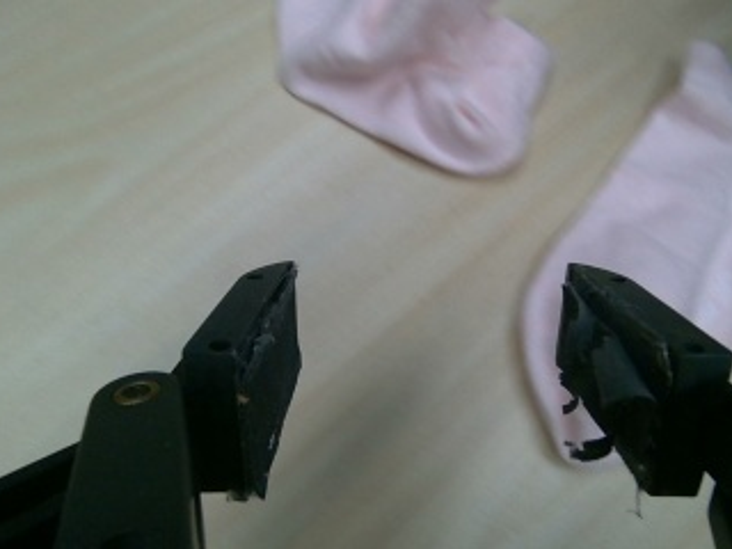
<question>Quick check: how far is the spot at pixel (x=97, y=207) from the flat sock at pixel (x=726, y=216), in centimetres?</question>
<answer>They're about 22.5 cm apart.</answer>
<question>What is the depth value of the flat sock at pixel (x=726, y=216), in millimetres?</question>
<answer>Estimated at 181 mm.</answer>
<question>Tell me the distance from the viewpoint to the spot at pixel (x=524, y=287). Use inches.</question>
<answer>Estimated at 6.5 in.</answer>
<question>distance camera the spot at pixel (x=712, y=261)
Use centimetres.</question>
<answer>Maybe 17.4 cm.</answer>
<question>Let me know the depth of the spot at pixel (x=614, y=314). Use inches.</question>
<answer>3.2 in, roughly.</answer>
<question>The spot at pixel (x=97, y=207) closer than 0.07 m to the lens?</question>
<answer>nope</answer>
